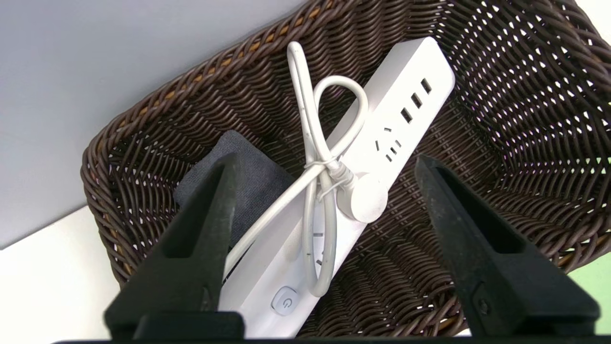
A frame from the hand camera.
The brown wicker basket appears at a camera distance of twenty-two centimetres.
